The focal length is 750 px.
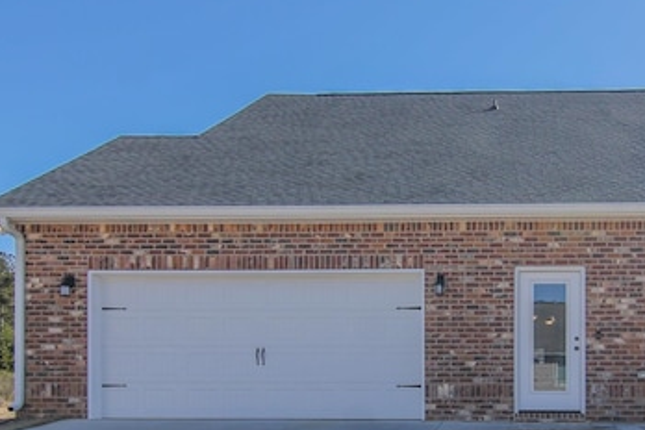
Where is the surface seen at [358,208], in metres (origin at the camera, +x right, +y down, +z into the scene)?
(0.51, -0.08, 10.17)

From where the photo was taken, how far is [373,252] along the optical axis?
10.4 m

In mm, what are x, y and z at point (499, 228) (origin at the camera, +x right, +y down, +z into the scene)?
(2429, 184, 10045)

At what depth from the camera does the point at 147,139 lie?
1356 cm

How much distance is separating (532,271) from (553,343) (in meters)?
1.04

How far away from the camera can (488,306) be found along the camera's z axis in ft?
32.7

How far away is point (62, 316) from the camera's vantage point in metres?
11.0

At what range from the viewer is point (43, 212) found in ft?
35.8

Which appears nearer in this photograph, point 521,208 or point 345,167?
point 521,208

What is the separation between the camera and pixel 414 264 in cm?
1023

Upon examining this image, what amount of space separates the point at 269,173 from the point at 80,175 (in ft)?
9.51

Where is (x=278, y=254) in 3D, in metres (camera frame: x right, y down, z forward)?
(-0.59, 0.57, 10.57)

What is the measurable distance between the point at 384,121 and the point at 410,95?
4.39 feet

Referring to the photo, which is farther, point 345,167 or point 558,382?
point 345,167

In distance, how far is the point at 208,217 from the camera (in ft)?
34.9

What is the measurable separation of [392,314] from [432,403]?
1.36 m

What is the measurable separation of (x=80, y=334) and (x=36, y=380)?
0.89 metres

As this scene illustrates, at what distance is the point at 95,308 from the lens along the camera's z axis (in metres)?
11.0

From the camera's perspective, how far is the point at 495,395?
985cm

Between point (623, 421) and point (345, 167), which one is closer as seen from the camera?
point (623, 421)

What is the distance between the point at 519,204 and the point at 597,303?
1715 millimetres
